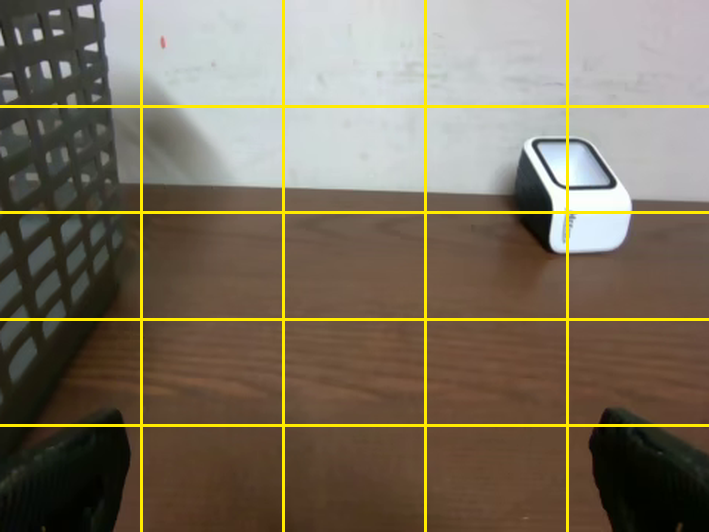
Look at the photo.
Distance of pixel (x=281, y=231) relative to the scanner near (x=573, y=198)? My estimate is 29.6 cm.
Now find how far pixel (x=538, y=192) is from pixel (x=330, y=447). My estimate is 34.0 cm.
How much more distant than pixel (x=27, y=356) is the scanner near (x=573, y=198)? It's 18.3 cm farther away.
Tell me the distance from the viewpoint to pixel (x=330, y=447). Roughly 28.8 cm.
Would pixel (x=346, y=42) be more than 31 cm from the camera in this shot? yes
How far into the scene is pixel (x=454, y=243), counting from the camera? Maybe 50.6 cm.
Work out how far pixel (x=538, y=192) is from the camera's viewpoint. About 48.9 cm from the camera.
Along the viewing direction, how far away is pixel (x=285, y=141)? Estimated at 57.6 cm.
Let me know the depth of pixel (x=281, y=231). About 51.3 cm from the camera.
